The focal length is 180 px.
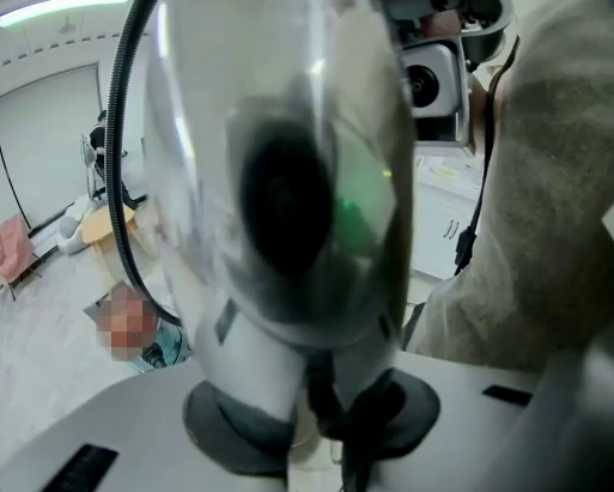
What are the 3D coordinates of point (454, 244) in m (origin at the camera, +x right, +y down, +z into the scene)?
(0.915, -0.016, 0.954)

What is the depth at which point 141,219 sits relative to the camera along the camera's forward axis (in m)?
1.963

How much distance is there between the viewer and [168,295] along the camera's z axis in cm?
109.8

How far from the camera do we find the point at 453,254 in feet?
3.231

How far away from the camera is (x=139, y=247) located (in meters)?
1.508

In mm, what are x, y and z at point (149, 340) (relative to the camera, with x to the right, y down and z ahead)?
(-631, 372, 529)

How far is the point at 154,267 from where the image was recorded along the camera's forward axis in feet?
4.269

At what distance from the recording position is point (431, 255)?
1069 mm

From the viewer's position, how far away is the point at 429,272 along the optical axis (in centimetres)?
113.9

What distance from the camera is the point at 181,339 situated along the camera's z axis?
2.495 feet

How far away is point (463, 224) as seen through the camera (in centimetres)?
86.9
